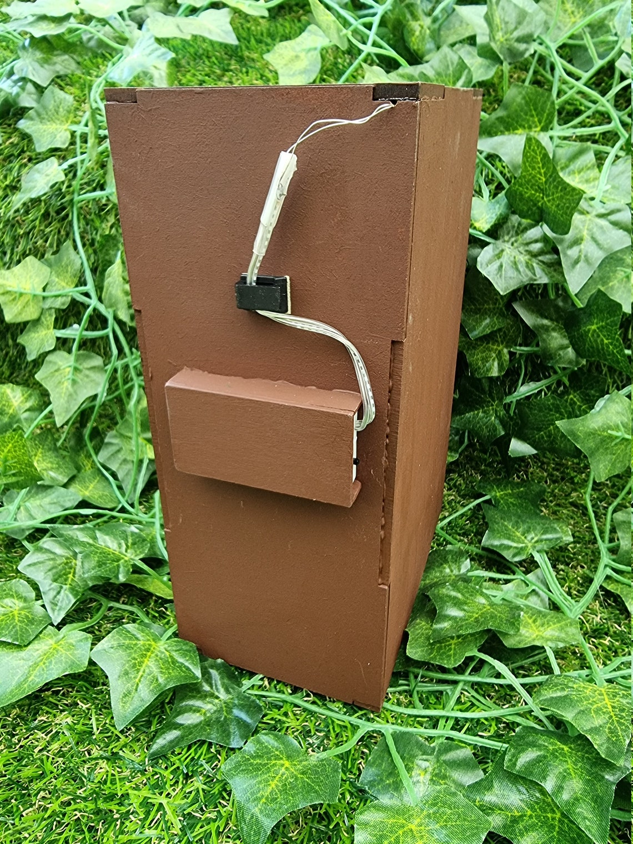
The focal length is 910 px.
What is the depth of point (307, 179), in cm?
30.0
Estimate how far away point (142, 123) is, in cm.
31.6
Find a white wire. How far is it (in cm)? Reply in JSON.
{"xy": [350, 350], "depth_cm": 31.5}
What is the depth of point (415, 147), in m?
0.284
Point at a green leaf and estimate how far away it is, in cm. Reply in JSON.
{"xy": [418, 768], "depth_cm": 35.8}
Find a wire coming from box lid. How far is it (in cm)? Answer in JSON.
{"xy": [264, 239], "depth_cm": 30.1}
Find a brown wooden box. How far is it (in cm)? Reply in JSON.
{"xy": [338, 277], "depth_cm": 31.0}
